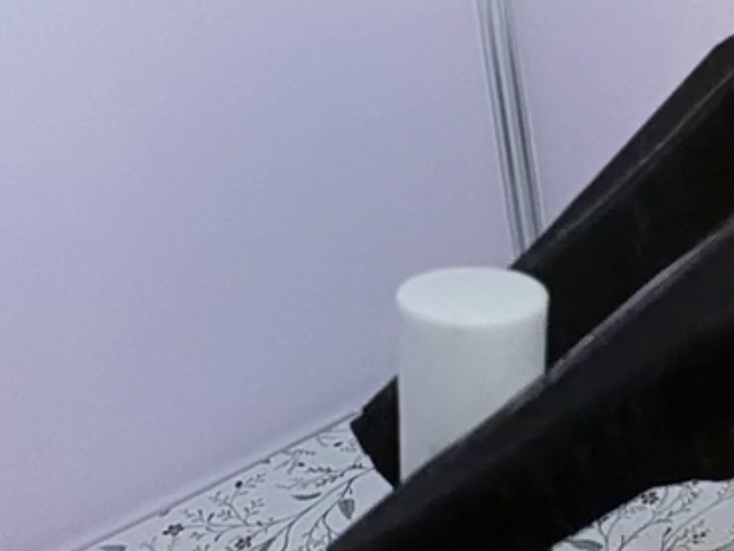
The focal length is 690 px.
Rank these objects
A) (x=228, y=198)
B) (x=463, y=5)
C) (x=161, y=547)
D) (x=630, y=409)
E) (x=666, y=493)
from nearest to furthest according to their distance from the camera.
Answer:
(x=630, y=409) → (x=666, y=493) → (x=161, y=547) → (x=228, y=198) → (x=463, y=5)

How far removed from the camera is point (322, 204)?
69.0 cm

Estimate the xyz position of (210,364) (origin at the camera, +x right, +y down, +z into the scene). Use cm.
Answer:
(-14.9, 8.4, 63.5)

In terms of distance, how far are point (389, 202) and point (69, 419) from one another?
39.5 cm

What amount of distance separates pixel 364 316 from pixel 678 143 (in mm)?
660

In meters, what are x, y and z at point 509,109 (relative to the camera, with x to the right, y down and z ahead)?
(0.172, -0.203, 0.808)

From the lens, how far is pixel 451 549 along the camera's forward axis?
59 mm

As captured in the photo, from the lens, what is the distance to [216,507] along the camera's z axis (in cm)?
57.9

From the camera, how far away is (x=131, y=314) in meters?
0.586

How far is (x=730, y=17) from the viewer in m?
0.556

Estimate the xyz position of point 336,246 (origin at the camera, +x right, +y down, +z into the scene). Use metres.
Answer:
(-0.031, -0.030, 0.705)

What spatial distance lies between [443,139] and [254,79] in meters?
0.245

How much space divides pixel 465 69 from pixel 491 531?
78.1cm

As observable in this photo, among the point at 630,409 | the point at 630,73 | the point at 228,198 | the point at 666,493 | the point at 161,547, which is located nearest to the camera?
the point at 630,409

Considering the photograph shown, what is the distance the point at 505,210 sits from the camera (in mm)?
847

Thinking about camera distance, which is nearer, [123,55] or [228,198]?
[123,55]

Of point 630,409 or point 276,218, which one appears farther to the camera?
point 276,218

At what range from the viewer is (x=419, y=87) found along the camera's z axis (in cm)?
74.7

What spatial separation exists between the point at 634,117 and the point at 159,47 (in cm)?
48.8

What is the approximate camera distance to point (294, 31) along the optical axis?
0.649 metres

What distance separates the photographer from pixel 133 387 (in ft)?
1.944

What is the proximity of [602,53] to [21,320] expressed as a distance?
2.081 ft

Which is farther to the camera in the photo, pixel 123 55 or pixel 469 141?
pixel 469 141
